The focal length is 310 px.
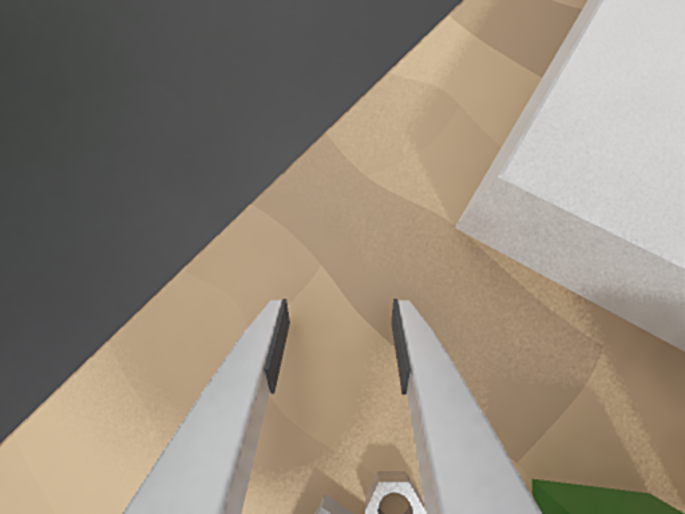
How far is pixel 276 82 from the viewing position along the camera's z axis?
1174 millimetres

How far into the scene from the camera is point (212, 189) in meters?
1.09

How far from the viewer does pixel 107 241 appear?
3.549 feet

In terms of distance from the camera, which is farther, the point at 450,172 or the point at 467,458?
the point at 450,172

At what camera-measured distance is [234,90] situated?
1.18 metres

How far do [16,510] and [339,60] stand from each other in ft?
4.42

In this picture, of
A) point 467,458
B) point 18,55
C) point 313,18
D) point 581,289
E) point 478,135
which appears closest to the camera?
point 467,458

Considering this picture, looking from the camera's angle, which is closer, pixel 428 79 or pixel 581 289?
pixel 581 289

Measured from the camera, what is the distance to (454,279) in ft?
0.39

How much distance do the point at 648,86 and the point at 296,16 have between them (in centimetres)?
148.6

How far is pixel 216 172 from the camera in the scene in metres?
1.11

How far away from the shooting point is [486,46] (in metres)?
0.14

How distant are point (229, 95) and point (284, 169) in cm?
38.3

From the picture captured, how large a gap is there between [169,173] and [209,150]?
0.16 m

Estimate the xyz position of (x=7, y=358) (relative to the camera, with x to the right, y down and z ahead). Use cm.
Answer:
(-108.6, 32.7, 101.7)

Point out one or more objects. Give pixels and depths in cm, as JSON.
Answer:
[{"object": "nut", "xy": [394, 485], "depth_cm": 9.7}]

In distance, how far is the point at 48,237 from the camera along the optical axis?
3.620 ft

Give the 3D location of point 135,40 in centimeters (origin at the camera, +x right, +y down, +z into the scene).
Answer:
(-83.9, -87.7, 127.3)
